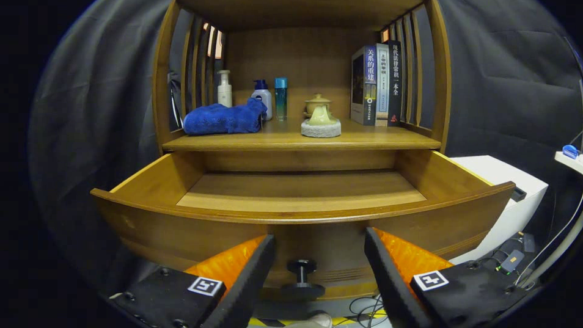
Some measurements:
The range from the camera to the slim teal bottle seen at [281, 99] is 0.560 m.
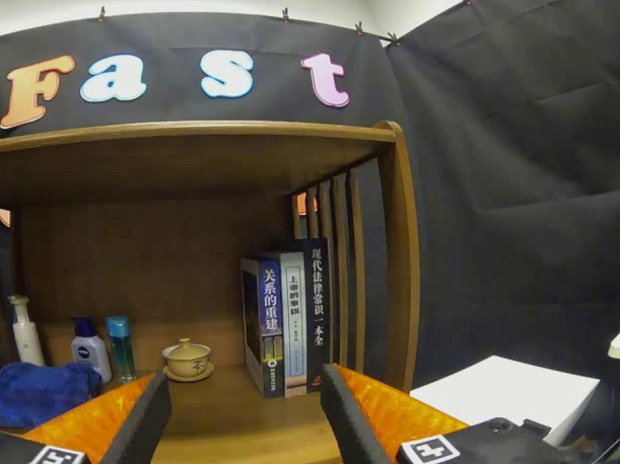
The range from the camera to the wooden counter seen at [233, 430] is 0.349 m.
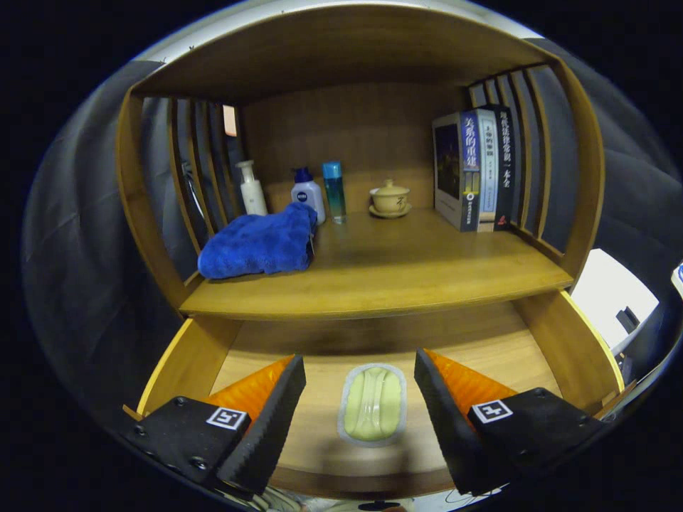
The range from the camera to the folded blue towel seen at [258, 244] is 0.291 m.
